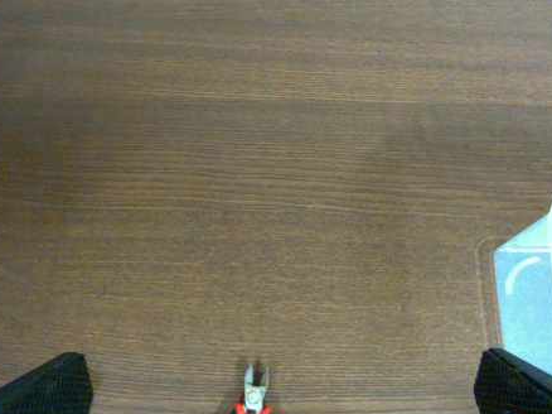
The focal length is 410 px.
how far sideways is the pliers from the tool tip
Give it in centimeters. Just the number. Use signs: + is right.

-2.2

Along the approach vector, what's the offset from the TCP to the pliers in centimeters? Just the number.

12.6

Up or down, and how much, to bring the fingers in line with the pliers in the wrist camera picture in centimeters? Just the number. Count up as positive.

-15.7

